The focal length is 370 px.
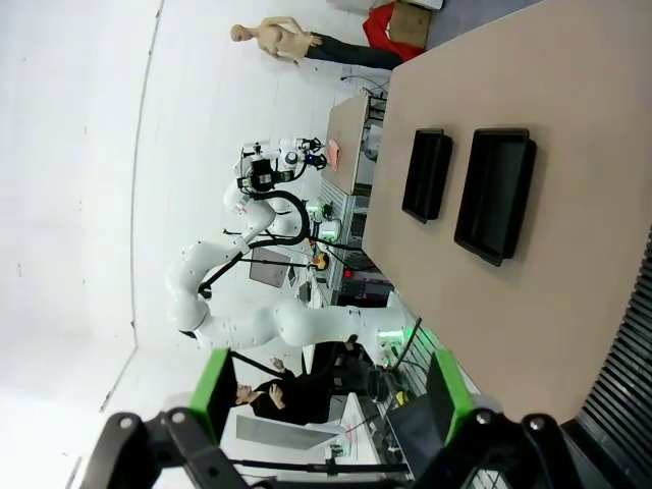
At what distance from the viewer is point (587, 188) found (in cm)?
33.9

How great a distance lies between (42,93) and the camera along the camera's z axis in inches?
99.35

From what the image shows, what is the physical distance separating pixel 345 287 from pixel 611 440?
2.043m

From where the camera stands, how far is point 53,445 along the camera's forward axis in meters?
2.056

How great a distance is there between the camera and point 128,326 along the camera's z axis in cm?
346.5

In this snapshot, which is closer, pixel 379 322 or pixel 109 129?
pixel 379 322

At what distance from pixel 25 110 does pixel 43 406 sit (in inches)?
110.79

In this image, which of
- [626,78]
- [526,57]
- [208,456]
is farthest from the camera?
[526,57]

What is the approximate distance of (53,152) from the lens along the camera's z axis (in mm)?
2739

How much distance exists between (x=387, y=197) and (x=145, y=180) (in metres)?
2.909

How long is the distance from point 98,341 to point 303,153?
364.4cm

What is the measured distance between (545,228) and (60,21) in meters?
4.155

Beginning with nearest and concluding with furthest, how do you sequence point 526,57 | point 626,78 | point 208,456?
1. point 208,456
2. point 626,78
3. point 526,57

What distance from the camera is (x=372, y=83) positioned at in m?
3.444

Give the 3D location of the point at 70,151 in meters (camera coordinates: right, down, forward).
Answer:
(-2.472, -0.970, 2.798)

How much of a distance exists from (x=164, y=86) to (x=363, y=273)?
2478 mm

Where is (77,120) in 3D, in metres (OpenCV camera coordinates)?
(-2.382, -1.249, 2.738)

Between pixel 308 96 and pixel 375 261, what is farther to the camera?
pixel 308 96

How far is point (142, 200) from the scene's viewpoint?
10.424 feet

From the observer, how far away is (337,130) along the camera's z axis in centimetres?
252.3

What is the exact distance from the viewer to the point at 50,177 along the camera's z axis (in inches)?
110.11

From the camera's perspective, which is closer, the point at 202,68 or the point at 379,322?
the point at 379,322

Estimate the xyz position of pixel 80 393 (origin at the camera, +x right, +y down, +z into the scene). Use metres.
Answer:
(-2.332, 1.317, 2.705)
